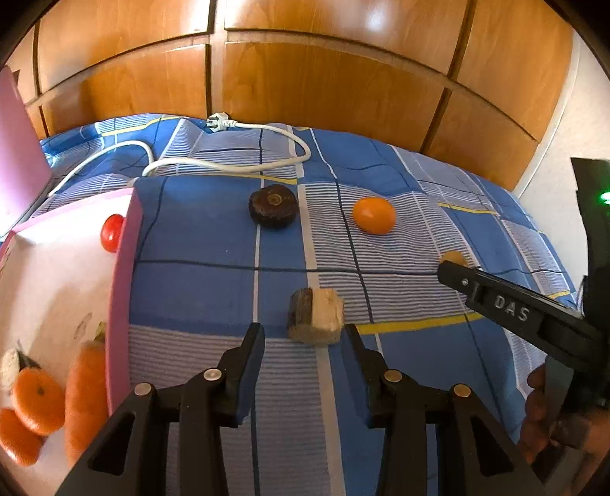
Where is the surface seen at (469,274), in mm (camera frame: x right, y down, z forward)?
(109, 15, 130)

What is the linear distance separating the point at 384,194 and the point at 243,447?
10.09 inches

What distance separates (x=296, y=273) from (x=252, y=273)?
0.03 metres

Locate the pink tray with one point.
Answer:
(121, 291)

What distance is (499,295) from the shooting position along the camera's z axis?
0.275ft

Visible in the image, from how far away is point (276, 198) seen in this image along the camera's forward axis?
18.7cm

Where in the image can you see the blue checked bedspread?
(210,237)

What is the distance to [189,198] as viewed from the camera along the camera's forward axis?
190mm

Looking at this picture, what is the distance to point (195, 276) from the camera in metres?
0.15

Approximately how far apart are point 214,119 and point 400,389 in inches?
14.90

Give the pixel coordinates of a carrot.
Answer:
(84, 388)

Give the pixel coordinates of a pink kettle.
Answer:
(12, 151)

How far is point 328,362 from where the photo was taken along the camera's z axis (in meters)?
0.13

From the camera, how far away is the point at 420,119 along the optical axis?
347mm

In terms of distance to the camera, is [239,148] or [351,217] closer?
[351,217]

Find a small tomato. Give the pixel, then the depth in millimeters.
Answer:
(112,232), 130 millimeters

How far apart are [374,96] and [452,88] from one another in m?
0.16

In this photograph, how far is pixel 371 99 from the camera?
0.32 m

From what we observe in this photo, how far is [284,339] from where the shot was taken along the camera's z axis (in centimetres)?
13.2

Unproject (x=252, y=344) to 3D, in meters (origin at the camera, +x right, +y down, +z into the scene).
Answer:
(-0.022, 0.040, 0.092)

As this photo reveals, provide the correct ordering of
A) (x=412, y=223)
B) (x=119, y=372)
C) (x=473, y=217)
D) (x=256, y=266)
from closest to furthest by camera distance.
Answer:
1. (x=119, y=372)
2. (x=256, y=266)
3. (x=412, y=223)
4. (x=473, y=217)

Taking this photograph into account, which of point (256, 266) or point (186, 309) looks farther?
point (256, 266)
